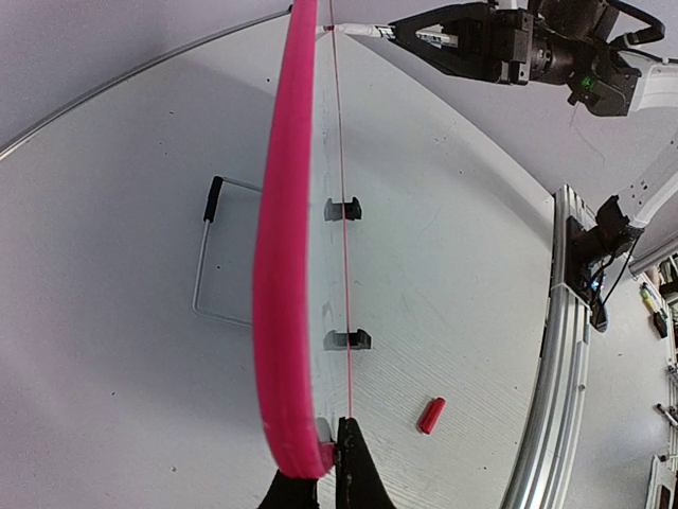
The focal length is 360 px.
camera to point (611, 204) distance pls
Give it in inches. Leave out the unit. 19.4
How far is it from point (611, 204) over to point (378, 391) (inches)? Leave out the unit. 20.4
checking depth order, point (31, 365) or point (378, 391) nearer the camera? point (31, 365)
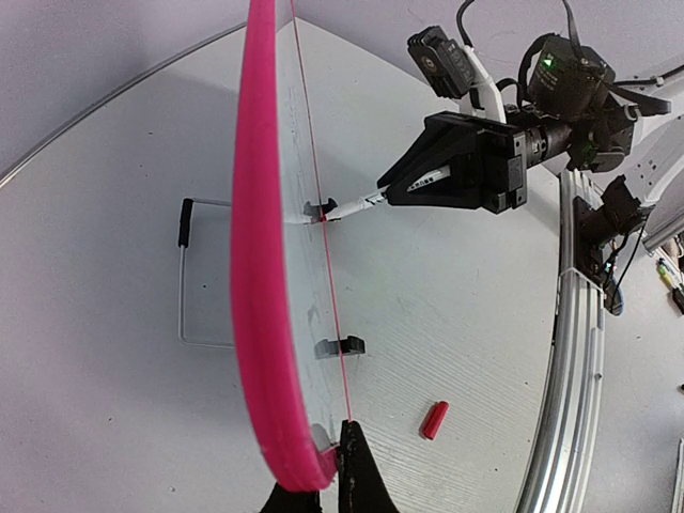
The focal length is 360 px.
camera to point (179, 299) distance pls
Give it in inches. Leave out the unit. 12.6
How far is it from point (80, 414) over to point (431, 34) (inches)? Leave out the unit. 16.2
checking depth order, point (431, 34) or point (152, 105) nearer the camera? point (431, 34)
